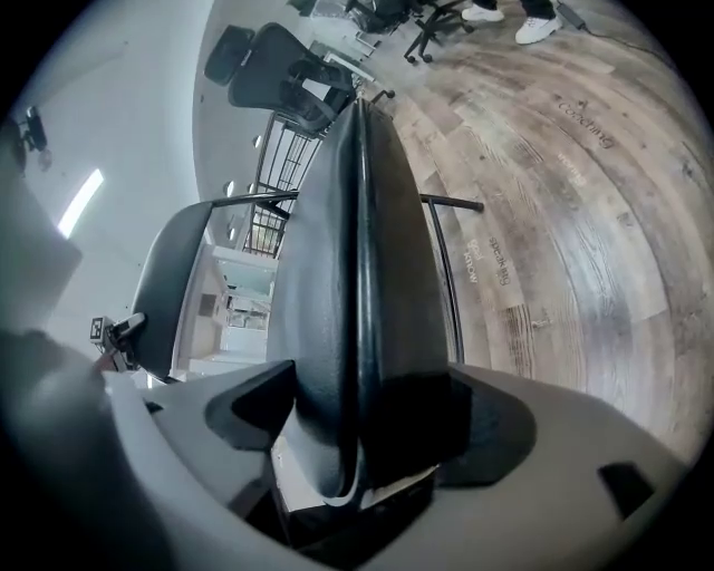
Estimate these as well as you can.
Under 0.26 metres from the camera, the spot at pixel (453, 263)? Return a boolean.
False

